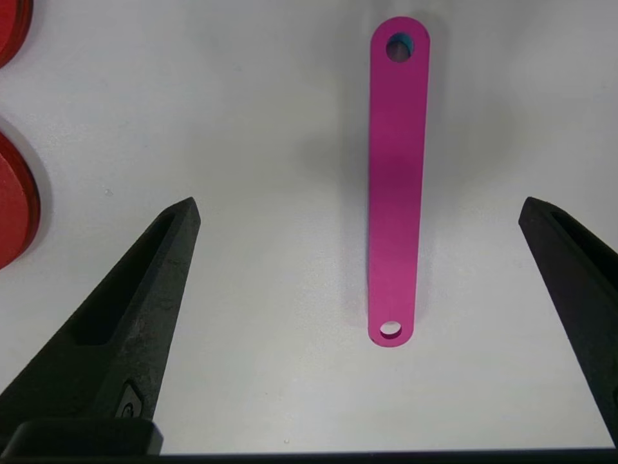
Work out which of the spot at (333, 364) and the strip located at (396, 180) is closer to the camera. Answer in a sentence. The strip located at (396, 180) is nearer.
Of the spot at (185, 33) and the spot at (337, 412), which lies nearer to the camera? Answer in a sentence. The spot at (185, 33) is nearer.
What distance is the spot at (35, 277) from the camera at? Tell me briefly. Around 19 centimetres.
In the actual world, the spot at (607, 292) is how far from the strip located at (396, 180)? Tell me briefly. Approximately 9 centimetres.
camera to the spot at (607, 292) distance pls
Answer in a sentence. The depth is 8 centimetres.
Distance of the spot at (215, 172) relative to the spot at (604, 173)? Tell me briefly. approx 16 centimetres
Is the separation between the spot at (604, 173) and the camera under 30 centimetres? (yes/no) yes
